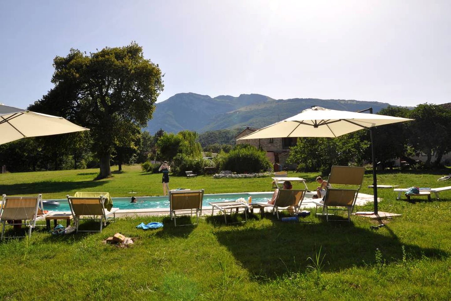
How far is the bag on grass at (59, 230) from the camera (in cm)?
647.7
